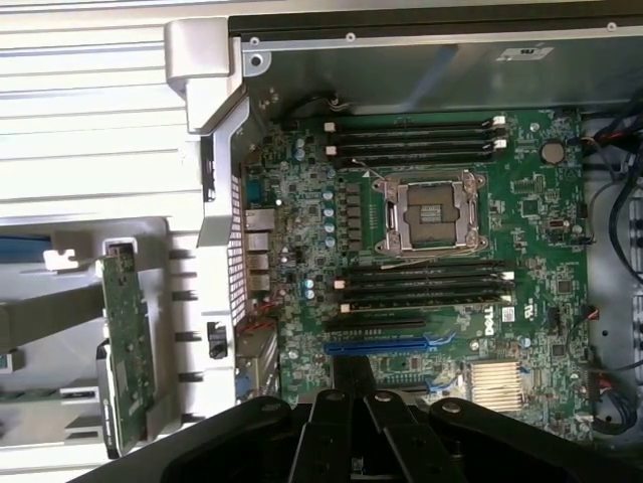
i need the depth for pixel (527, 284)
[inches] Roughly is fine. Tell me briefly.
Pixel (527, 284) is at a depth of 14 in.
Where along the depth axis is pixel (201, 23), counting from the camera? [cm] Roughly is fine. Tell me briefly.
The distance between the lens and pixel (201, 23) is 20 cm.
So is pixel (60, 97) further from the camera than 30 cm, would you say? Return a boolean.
true
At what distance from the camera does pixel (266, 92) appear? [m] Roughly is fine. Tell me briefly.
Pixel (266, 92) lies at roughly 0.28 m from the camera.
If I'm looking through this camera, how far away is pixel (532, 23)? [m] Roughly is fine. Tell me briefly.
The range from the camera to pixel (532, 23) is 0.21 m.
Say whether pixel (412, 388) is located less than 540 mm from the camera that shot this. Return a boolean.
true
